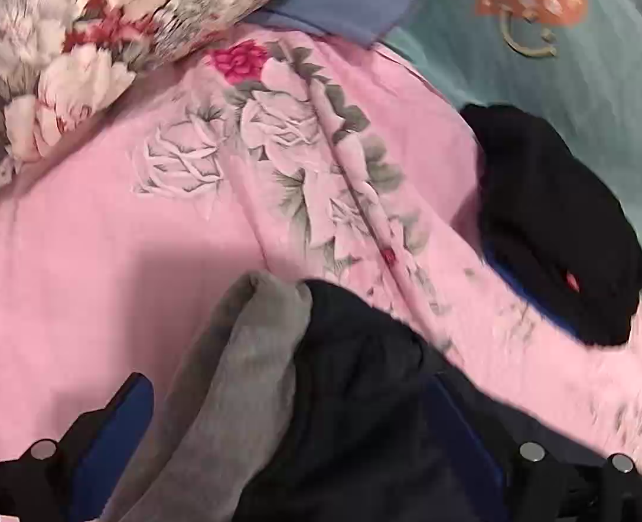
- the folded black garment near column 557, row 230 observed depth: 9.9 inches
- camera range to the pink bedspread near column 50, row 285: 5.6 inches
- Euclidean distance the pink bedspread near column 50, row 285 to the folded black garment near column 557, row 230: 13.6 inches
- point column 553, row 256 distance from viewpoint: 10.0 inches
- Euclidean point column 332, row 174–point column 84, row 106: 6.8 inches
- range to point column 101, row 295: 6.1 inches
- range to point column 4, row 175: 5.0 inches
